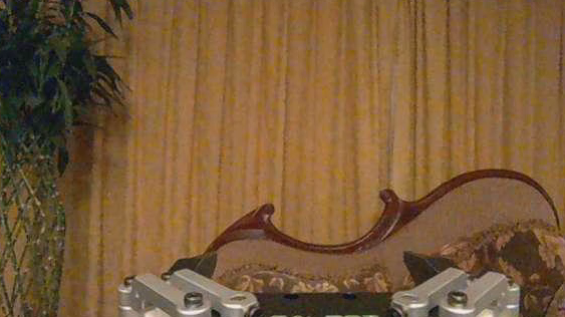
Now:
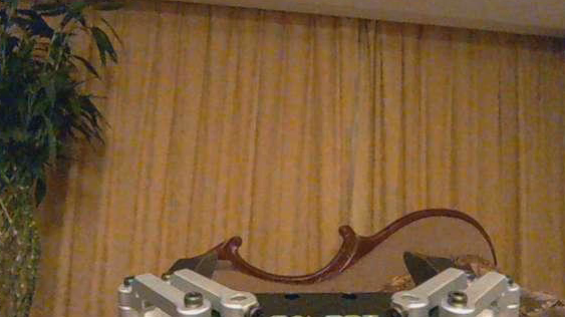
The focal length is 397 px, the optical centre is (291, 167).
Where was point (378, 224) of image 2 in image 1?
[423, 186]
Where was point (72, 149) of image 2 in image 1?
[94, 115]
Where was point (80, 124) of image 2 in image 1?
[99, 88]
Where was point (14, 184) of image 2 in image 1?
[33, 153]
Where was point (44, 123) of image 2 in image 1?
[59, 88]
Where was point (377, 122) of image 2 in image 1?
[419, 76]
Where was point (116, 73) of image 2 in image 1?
[134, 31]
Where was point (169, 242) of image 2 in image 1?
[199, 211]
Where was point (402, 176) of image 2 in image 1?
[448, 134]
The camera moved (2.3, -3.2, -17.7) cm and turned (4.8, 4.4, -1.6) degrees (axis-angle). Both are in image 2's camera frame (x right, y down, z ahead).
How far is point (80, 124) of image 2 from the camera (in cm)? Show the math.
Match in image 1: (99, 88)
Lens distortion: small
Corrected for the turn = (99, 88) rotated by (-4.8, -4.4, 1.6) degrees = (65, 114)
Disparity in x = 65 - 80 = -15 px
Pixels from centre = 65 - 291 = -226 px
Depth = (focal length × move right - pixels from centre × move ahead) / disparity = (397 × 2.3 - (-226) × (-17.7)) / (-15) = (913.1 - 4000.2) / (-15) = -3087.1 / (-15) = 205.8 cm
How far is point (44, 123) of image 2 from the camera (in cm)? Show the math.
Match in image 1: (59, 88)
Lens distortion: small
Corrected for the turn = (59, 88) rotated by (-4.8, -4.4, 1.6) degrees = (22, 112)
Disparity in x = 22 - 44 = -22 px
Pixels from centre = 22 - 291 = -269 px
Depth = (focal length × move right - pixels from centre × move ahead) / disparity = (397 × 2.3 - (-269) × (-17.7)) / (-22) = (913.1 - 4761.3) / (-22) = -3848.2 / (-22) = 174.9 cm
